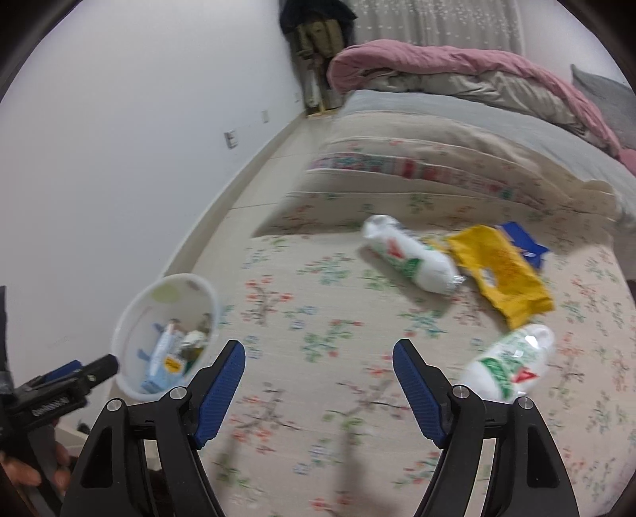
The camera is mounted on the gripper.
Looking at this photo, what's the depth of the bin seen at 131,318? about 11.3 inches
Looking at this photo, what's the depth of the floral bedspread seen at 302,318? about 8.8 inches
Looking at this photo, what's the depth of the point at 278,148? about 60.9 inches
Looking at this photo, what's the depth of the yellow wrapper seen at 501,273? about 7.6 inches
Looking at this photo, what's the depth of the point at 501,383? about 4.9 inches
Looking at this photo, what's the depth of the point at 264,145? about 53.2 inches
